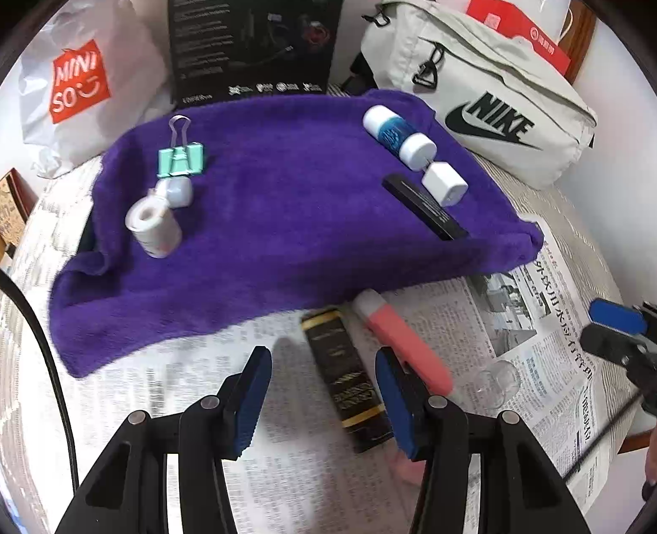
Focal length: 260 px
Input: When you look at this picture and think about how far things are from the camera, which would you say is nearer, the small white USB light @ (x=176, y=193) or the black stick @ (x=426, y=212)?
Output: small white USB light
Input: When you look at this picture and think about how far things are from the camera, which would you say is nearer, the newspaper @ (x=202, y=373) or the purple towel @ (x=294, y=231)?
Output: newspaper
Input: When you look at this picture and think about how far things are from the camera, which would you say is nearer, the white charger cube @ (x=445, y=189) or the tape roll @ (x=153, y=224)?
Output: tape roll
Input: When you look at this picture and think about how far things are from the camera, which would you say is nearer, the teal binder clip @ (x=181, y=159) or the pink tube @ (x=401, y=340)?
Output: pink tube
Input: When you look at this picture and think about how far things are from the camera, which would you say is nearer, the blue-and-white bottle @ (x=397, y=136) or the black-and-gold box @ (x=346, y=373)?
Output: black-and-gold box
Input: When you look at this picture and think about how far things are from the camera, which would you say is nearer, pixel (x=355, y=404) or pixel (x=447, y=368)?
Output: pixel (x=355, y=404)
